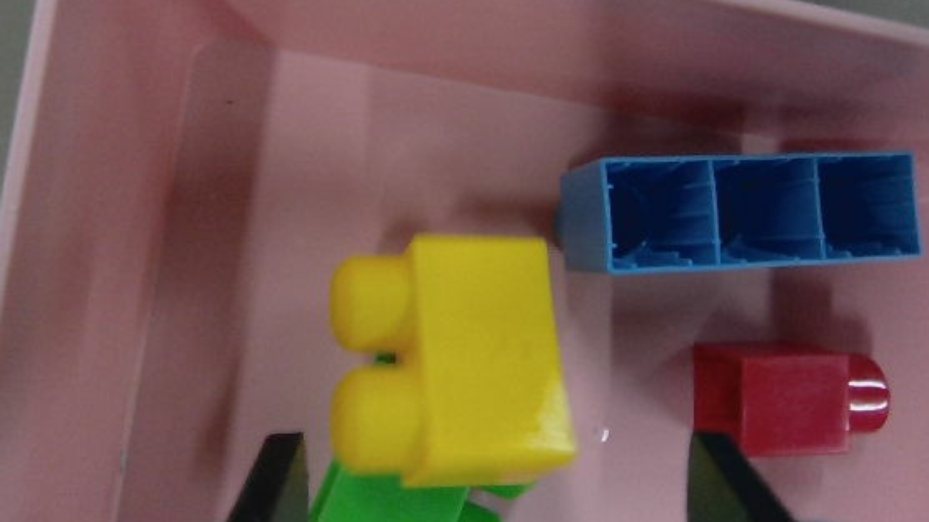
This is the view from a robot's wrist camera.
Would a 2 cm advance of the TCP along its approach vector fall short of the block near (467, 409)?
yep
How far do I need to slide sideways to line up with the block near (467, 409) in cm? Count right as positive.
-0.7
